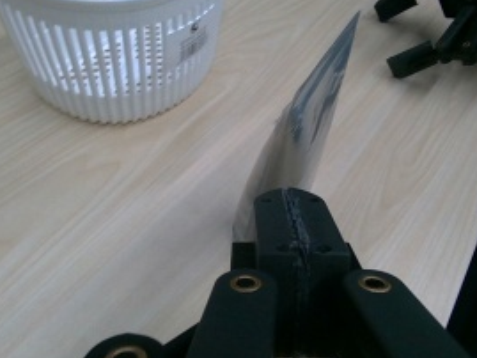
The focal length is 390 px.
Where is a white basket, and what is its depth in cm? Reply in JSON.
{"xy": [114, 39], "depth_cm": 22.0}
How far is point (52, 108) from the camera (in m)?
0.283
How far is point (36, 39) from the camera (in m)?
0.222
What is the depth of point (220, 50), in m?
0.352
